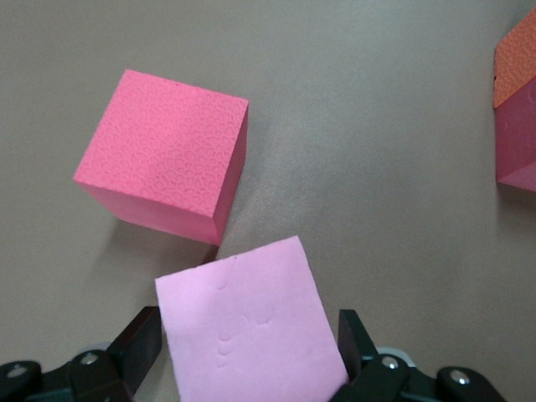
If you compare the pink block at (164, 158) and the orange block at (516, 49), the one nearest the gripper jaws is the pink block.
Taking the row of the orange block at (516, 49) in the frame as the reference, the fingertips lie below it.
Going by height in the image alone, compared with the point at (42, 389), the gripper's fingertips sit higher.
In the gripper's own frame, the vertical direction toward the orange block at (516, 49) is up.
